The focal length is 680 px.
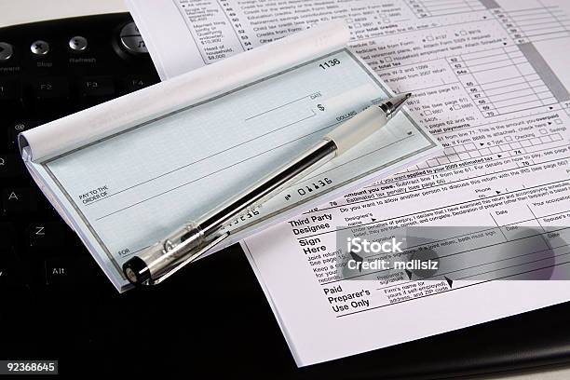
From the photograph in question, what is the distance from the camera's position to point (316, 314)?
0.36 meters

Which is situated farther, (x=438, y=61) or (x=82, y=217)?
(x=438, y=61)

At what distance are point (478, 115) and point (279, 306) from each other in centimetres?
21

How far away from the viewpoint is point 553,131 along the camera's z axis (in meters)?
0.47

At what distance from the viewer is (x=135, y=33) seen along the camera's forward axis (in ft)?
1.59

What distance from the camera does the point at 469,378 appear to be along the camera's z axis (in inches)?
14.1

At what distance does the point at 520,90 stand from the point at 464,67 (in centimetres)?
4

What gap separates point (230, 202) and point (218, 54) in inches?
6.1

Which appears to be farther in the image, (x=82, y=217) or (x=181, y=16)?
(x=181, y=16)

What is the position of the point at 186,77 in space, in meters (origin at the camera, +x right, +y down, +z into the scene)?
(-0.06, -0.07, 0.43)

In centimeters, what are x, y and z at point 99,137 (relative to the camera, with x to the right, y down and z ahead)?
(-11, -3, 40)

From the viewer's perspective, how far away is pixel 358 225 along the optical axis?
1.29 ft

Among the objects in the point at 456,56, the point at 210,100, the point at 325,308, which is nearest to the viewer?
the point at 325,308

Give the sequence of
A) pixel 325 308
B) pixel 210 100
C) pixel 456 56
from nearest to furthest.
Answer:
pixel 325 308
pixel 210 100
pixel 456 56

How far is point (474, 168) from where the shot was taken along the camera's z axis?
43 centimetres

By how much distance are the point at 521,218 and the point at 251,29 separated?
236 millimetres

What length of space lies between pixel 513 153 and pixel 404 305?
148 millimetres

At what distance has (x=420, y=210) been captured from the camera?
41cm

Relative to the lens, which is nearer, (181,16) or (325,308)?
(325,308)

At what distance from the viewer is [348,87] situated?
0.46 meters

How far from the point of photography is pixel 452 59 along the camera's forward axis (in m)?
0.51

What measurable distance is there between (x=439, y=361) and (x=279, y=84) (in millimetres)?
204

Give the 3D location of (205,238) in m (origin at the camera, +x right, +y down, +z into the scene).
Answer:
(-0.04, 0.03, 0.36)
